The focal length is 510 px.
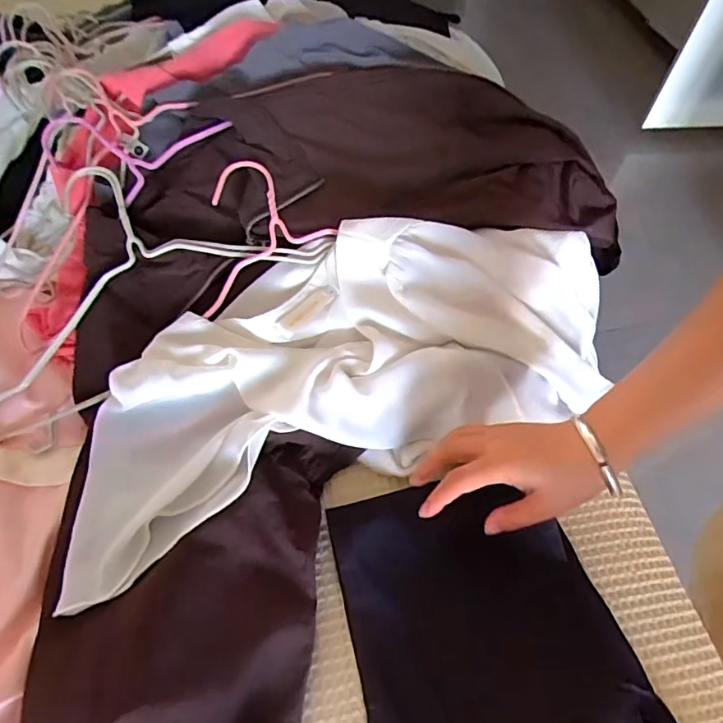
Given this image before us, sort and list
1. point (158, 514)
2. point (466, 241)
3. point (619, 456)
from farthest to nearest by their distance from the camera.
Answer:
point (466, 241)
point (158, 514)
point (619, 456)

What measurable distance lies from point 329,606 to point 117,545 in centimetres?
17.5

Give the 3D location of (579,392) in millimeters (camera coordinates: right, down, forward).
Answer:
(206, 29, 480)

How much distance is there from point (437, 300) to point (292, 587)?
0.904 ft

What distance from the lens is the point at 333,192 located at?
0.515 m

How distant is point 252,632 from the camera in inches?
14.45

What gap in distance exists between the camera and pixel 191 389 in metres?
0.453

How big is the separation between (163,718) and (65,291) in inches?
16.09

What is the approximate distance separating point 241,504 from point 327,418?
98 mm

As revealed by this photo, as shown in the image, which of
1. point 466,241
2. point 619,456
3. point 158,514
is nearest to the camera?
point 619,456

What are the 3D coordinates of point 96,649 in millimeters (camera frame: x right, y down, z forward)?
(-183, 199, 351)

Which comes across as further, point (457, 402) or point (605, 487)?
point (457, 402)

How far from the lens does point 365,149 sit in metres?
0.522

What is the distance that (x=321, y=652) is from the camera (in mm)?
392

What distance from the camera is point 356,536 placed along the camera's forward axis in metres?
0.413

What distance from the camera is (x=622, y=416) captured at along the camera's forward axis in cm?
35.0

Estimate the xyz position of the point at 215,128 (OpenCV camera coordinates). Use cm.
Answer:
(-14.8, -23.7, 51.6)

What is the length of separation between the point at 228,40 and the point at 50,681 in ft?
1.923

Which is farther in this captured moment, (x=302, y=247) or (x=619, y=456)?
(x=302, y=247)

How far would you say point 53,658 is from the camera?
360 millimetres

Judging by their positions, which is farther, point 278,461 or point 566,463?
point 278,461

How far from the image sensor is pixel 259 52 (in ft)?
1.734

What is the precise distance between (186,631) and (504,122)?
0.576 meters
